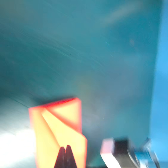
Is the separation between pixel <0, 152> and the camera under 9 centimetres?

No

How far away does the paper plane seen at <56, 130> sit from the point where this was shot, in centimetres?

The paper plane seen at <56, 130> is at a depth of 17.2 centimetres.

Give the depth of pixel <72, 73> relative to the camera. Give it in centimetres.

Relative to the camera, pixel <72, 73> sits at a depth of 19.0 centimetres.

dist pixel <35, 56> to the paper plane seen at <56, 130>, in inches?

Measured in 3D, the distance from pixel <35, 56> to the paper plane seen at <56, 130> is 4.8 inches.

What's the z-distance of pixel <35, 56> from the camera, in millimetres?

From where the picture was taken, pixel <35, 56> is about 137 millimetres away.

